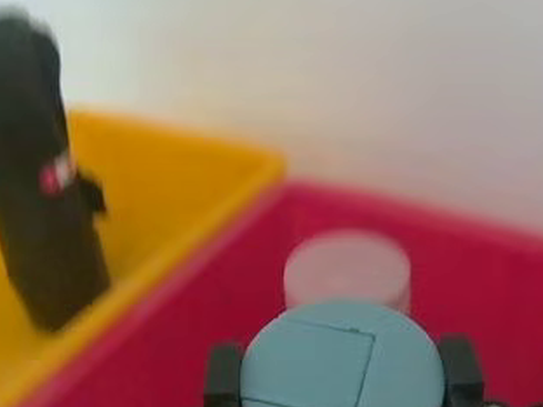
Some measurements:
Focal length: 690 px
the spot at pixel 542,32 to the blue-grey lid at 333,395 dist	8.8 inches.
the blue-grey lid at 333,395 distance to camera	6.1 inches.
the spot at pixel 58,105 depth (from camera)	12.6 inches.
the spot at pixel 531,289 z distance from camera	11.5 inches.
